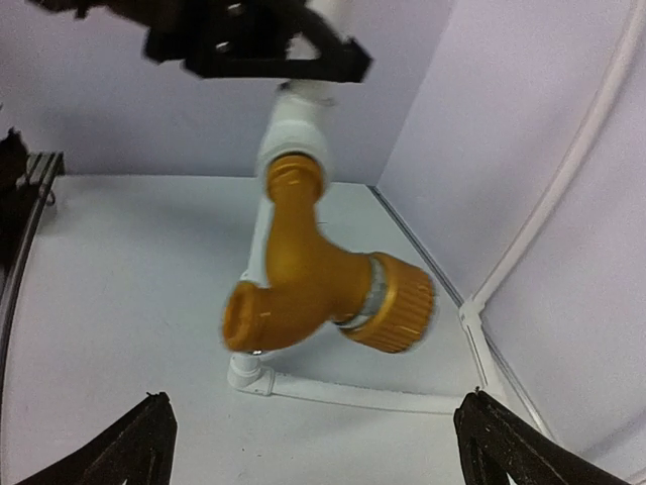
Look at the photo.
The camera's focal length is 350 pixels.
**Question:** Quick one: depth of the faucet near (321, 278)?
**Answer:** 120mm

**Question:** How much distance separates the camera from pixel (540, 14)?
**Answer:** 436mm

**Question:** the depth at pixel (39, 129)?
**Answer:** 491mm

